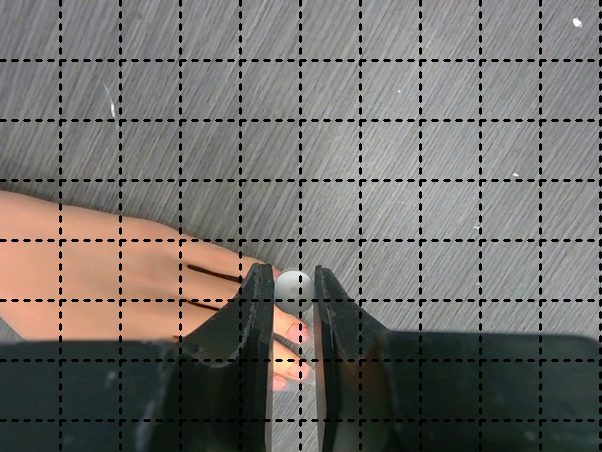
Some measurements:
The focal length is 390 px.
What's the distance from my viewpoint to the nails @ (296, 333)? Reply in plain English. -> From the viewpoint of this photo, the nails @ (296, 333) are 21.2 centimetres away.
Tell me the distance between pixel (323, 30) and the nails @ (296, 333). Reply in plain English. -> From pixel (323, 30) to the nails @ (296, 333) it is 15.7 centimetres.
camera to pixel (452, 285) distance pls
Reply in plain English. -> Pixel (452, 285) sits 21.9 centimetres from the camera.
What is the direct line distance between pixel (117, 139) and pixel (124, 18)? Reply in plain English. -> As the crow flies, pixel (117, 139) to pixel (124, 18) is 5.8 centimetres.
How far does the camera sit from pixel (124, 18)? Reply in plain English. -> The scene depth at pixel (124, 18) is 18.9 centimetres.
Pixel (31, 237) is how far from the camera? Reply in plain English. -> From the lens, pixel (31, 237) is about 17.4 centimetres away.
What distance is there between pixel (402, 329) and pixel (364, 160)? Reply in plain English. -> Pixel (364, 160) lies at a distance from pixel (402, 329) of about 9.8 centimetres.
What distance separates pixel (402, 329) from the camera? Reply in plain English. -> The distance between the camera and pixel (402, 329) comes out to 22.3 centimetres.
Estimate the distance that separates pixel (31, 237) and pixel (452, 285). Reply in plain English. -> Pixel (452, 285) lies at a distance from pixel (31, 237) of about 21.3 centimetres.
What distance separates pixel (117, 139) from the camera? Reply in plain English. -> The scene depth at pixel (117, 139) is 19.9 centimetres.
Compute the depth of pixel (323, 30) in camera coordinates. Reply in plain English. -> Pixel (323, 30) lies at roughly 19.2 centimetres from the camera.
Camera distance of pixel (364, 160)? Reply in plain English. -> The distance between the camera and pixel (364, 160) comes out to 20.5 centimetres.
